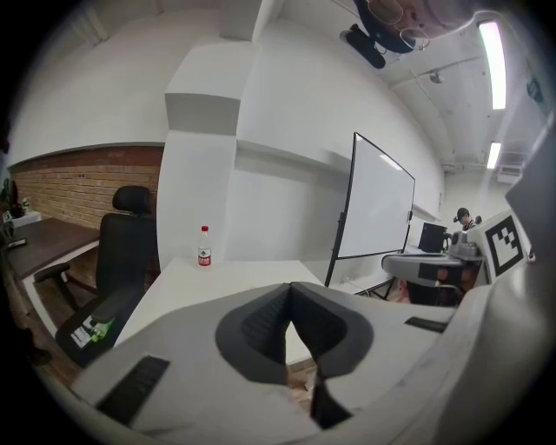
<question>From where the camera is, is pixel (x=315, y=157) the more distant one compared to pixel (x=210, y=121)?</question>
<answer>yes</answer>
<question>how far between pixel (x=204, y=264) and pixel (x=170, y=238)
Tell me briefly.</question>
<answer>A string stretched from pixel (x=204, y=264) to pixel (x=170, y=238) would measure 22.1cm.</answer>
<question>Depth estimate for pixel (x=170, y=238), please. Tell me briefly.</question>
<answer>In camera coordinates, pixel (x=170, y=238) has a depth of 53.0cm.</answer>
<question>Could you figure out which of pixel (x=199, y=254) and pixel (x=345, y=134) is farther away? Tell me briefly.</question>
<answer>Checking pixel (x=199, y=254) against pixel (x=345, y=134), the farther from the camera turns out to be pixel (x=345, y=134).</answer>
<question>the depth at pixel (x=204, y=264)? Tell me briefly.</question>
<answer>Along the camera's viewing axis, pixel (x=204, y=264) is 54.3cm out.</answer>
